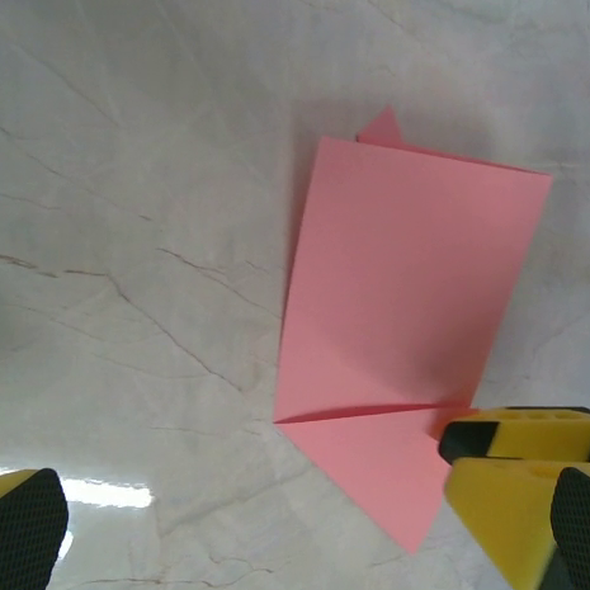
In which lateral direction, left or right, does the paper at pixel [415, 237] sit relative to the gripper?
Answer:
right
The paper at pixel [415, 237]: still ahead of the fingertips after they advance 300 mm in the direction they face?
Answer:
no
